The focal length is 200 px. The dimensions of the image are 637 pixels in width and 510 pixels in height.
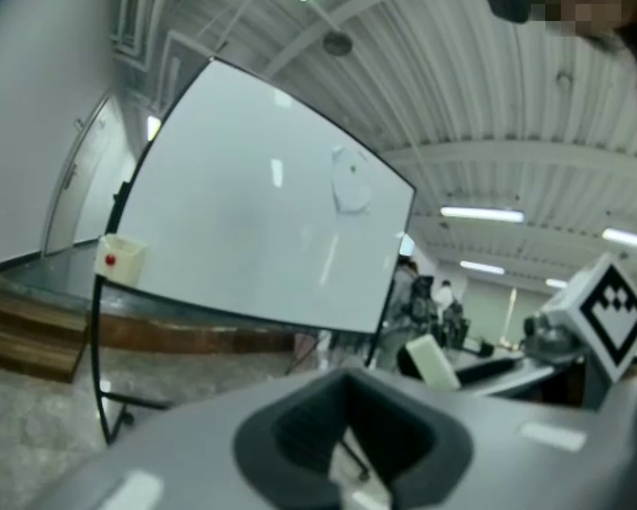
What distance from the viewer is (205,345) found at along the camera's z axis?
1695 mm

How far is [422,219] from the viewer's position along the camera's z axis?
374.1 centimetres

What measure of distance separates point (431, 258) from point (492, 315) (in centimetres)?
244.6

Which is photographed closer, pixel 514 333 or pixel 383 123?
pixel 383 123

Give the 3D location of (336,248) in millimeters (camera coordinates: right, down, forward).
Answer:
(77, -29, 867)

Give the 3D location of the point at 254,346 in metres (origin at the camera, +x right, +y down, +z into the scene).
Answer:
(-0.727, 1.008, 2.047)

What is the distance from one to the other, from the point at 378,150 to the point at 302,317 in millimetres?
2684

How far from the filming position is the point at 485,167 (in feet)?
6.144

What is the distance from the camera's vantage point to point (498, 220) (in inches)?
105.26

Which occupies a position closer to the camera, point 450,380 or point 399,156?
point 450,380

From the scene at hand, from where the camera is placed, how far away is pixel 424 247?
403.5cm

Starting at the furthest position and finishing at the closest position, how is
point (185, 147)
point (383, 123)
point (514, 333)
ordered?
point (514, 333) → point (383, 123) → point (185, 147)

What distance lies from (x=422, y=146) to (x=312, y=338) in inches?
110.92

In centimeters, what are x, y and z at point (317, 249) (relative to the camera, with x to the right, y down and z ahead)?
(-0.3, -2.2, 82.7)

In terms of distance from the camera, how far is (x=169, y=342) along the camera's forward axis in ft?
4.846

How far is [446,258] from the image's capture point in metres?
4.255

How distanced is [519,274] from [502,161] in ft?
12.728

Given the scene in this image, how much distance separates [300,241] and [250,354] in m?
1.802

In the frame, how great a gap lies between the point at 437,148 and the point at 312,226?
2162 mm

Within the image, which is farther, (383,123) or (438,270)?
(438,270)

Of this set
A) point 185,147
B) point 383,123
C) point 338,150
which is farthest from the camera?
point 383,123

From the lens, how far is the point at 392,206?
3.344 feet

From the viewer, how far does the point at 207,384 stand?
1.291 m
